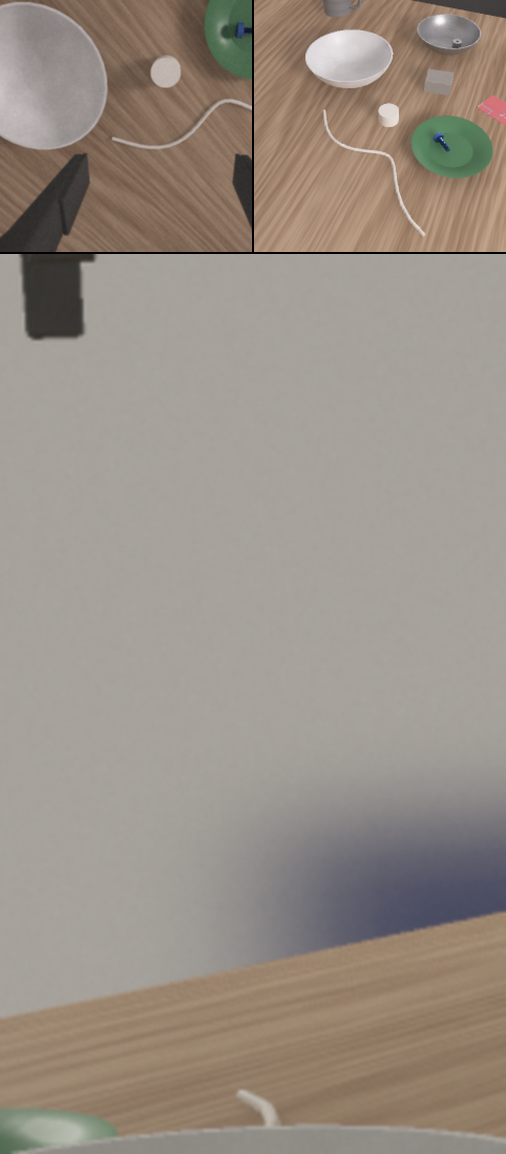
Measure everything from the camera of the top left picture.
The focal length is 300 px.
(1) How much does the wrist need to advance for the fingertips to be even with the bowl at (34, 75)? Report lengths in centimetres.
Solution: 27.9 centimetres from the fingertips.
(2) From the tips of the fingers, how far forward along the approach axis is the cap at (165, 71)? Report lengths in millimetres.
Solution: 251 millimetres in the pointing direction.
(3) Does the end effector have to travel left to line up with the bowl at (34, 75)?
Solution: Yes
